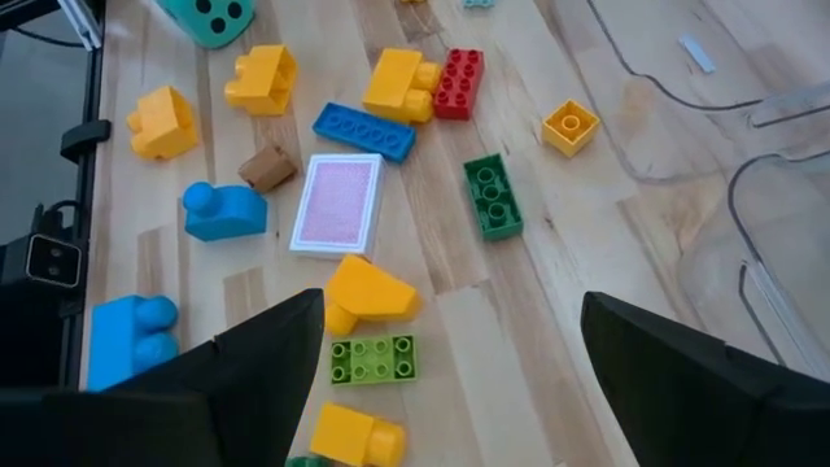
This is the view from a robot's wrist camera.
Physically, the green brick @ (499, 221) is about 7 centimetres in length.
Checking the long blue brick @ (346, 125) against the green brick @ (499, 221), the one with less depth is the green brick.
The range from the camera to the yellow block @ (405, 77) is 38 centimetres.
